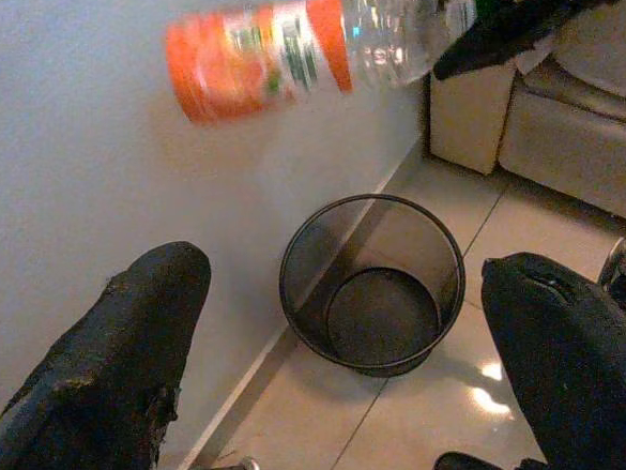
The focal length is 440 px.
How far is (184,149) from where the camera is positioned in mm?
375

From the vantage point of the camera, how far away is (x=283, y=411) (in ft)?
2.625

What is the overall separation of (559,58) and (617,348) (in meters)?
0.653

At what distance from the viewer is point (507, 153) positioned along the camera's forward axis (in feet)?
2.746

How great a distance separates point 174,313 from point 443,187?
34.91 inches

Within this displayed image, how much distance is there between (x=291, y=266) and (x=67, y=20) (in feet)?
1.461

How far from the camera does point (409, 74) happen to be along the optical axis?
0.799 feet

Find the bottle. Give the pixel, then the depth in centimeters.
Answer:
(281,50), 22.5 centimeters

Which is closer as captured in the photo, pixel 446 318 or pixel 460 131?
pixel 446 318

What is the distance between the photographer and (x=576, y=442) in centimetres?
6.9

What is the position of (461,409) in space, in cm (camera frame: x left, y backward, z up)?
(-25.1, -74.2, -29.5)

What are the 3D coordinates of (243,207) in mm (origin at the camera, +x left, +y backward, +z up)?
(79, -496, 31)

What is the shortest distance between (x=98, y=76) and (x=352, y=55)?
0.174 meters

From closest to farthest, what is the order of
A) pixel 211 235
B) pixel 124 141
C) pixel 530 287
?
pixel 530 287 < pixel 124 141 < pixel 211 235

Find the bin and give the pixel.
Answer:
(373, 285)

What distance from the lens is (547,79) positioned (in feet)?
2.050

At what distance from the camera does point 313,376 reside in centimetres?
81.7

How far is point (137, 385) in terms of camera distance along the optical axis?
0.067 m

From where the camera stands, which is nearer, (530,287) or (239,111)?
(530,287)
